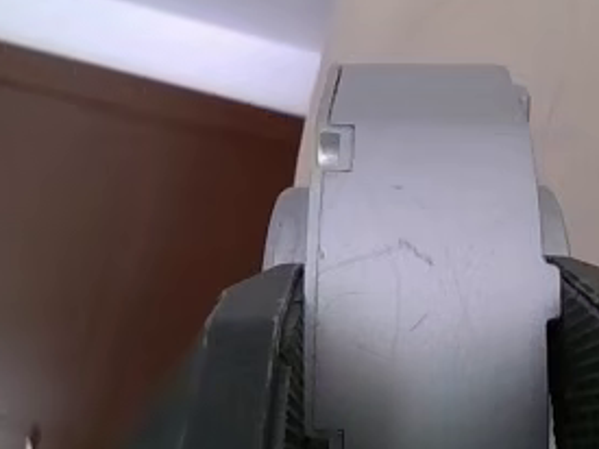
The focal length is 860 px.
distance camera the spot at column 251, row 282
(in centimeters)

8.7 centimeters

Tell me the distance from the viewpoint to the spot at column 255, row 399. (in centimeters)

6.9 centimeters

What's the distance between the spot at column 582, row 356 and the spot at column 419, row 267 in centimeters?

1.9 centimeters

